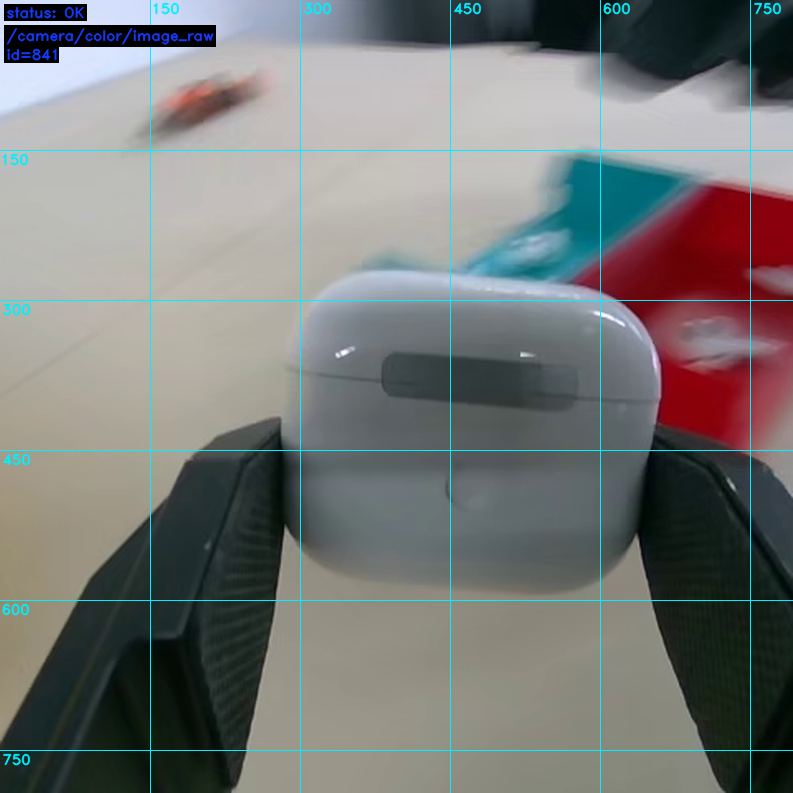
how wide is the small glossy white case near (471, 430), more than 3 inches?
No.
